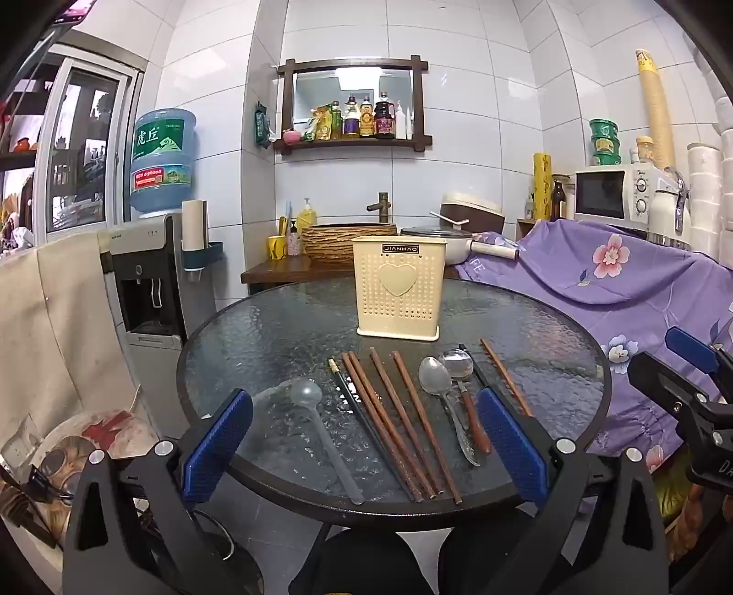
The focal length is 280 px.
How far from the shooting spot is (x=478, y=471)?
195 millimetres

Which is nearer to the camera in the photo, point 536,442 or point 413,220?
point 536,442

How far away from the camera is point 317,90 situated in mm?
1116

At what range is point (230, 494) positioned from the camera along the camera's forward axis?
77.3cm

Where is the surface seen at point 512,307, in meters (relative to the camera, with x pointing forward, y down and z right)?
(0.581, -0.001, 0.334)

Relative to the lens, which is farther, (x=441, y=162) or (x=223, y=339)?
(x=441, y=162)

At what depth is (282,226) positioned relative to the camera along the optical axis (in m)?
1.29

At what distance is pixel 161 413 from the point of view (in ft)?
3.01

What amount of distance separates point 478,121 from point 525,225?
61.3cm

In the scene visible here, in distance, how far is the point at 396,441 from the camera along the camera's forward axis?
23.1 cm

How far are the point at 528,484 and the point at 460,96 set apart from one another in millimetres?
1632

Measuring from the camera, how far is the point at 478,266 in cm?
95.7

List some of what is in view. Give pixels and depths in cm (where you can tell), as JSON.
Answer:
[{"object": "sliding window", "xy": [85, 147]}, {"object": "white microwave", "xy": [615, 192]}, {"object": "bronze tap", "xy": [382, 206], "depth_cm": 123.1}, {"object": "woven-pattern basin", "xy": [348, 240]}, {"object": "wooden counter", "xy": [275, 270], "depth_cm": 98.6}, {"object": "water dispenser", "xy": [147, 279]}]

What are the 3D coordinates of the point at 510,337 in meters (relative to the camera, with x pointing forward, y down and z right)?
(0.436, 0.050, 0.247)

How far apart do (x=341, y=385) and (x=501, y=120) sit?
1572mm

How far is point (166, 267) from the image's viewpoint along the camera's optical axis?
2.400 feet

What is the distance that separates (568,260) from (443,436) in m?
0.97

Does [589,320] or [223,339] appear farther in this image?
[589,320]
